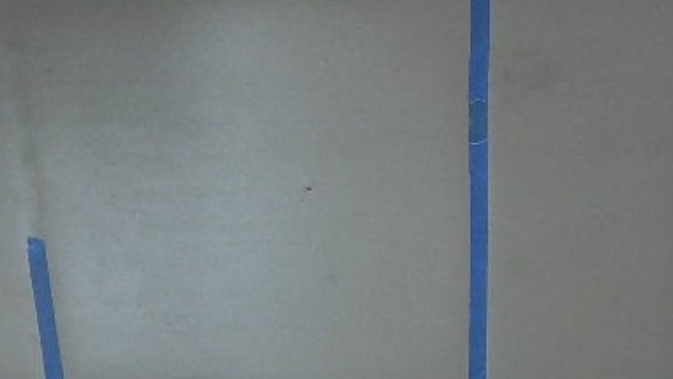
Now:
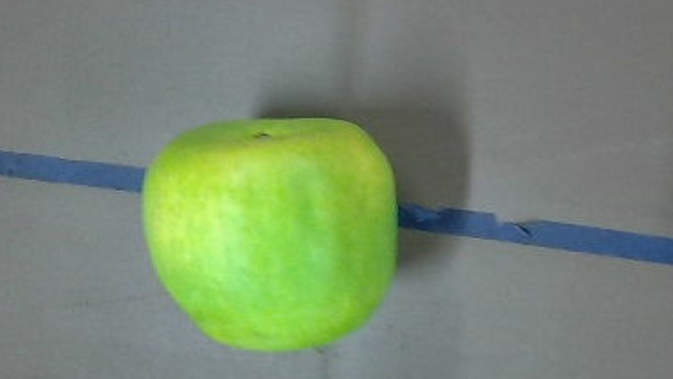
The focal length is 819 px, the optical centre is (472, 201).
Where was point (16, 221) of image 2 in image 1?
out of view
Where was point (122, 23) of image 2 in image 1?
out of view
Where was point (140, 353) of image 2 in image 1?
out of view
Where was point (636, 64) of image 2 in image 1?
out of view
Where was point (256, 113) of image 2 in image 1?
out of view
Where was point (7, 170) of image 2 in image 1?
out of view
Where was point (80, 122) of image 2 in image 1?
out of view
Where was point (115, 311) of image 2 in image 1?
out of view
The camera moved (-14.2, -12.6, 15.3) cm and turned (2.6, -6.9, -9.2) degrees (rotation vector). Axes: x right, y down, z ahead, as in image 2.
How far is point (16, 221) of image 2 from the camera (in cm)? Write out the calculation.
Same point in image 1: out of view, so can't triangulate
Depth by eye ≈ 31.6 cm
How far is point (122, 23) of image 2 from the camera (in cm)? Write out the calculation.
Same point in image 1: out of view, so can't triangulate
Depth by eye ≈ 29.3 cm
